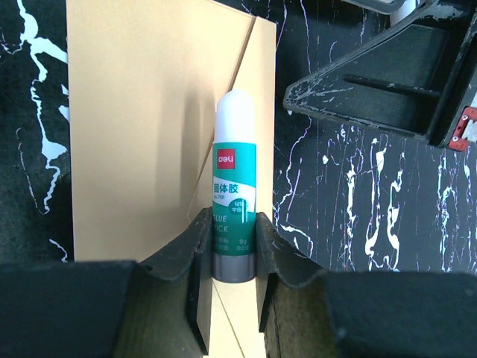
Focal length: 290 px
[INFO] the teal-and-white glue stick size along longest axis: 8.1 centimetres.
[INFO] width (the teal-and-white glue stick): 1.9 centimetres.
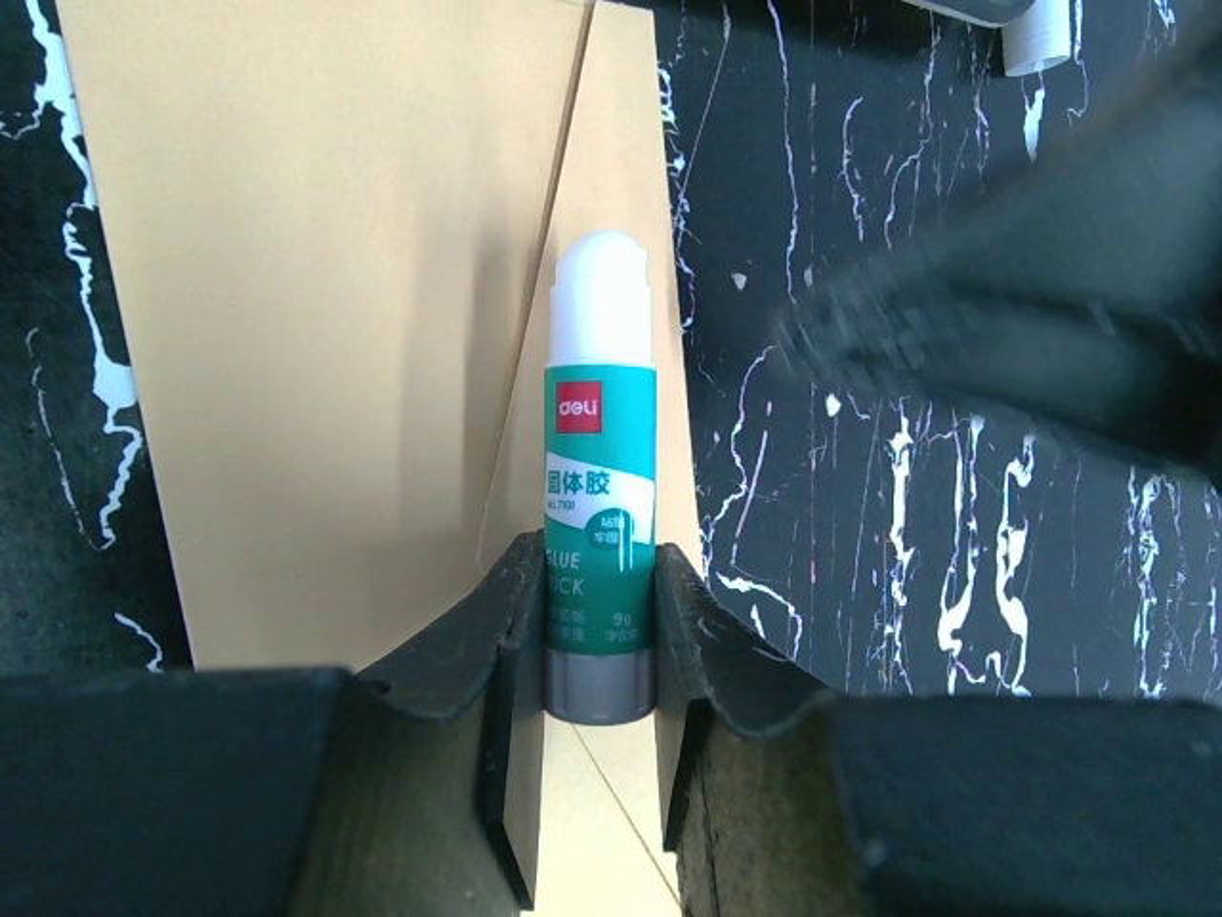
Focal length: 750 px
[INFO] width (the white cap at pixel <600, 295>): 1.6 centimetres.
